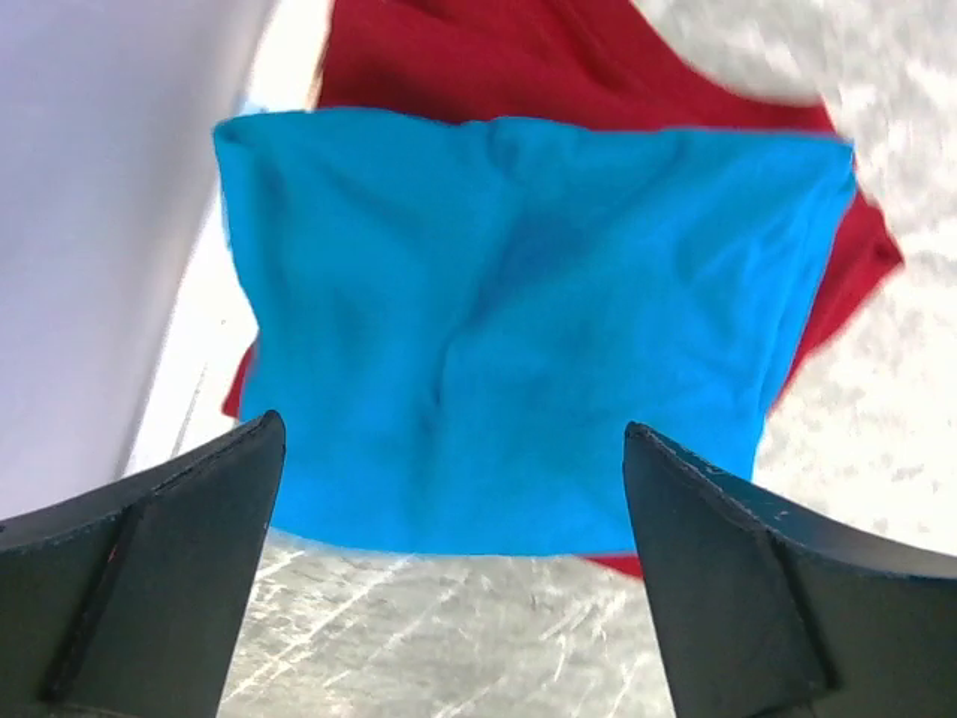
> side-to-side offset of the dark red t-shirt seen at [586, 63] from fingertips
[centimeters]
4.9cm to the right or so.
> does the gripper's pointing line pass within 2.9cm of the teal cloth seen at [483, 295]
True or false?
False.
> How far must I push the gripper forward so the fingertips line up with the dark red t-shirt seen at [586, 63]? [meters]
About 0.167m, forward only.
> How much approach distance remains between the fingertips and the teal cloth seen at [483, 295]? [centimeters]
9.4cm.
